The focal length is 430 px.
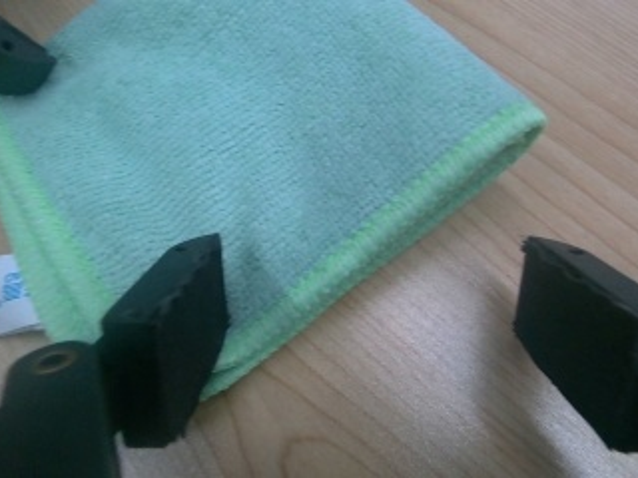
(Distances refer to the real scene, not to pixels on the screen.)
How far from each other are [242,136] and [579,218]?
3.67 inches

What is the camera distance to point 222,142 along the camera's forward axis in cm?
10.5

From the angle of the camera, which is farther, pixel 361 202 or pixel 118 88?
pixel 118 88

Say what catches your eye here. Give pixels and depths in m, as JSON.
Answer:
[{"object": "white label", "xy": [10, 293], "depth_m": 0.118}]

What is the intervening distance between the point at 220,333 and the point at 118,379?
0.03 metres

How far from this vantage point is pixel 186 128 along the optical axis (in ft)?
0.36

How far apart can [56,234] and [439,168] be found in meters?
0.09

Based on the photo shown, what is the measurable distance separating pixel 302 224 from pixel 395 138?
2.8 centimetres

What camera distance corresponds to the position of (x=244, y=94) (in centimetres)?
10.9

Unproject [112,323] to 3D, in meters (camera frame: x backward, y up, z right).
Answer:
(-0.063, -0.012, -0.030)

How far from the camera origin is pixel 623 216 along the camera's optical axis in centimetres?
11.6

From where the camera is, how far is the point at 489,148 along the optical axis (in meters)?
0.10

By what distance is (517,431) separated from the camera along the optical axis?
0.315 ft

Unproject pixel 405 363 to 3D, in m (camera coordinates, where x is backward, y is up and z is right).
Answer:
(-0.104, -0.030, 0.021)

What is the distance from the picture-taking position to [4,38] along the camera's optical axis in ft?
0.41

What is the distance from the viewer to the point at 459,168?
0.334 feet

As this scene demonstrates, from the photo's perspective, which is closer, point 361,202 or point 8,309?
point 361,202

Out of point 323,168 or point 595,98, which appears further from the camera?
point 595,98
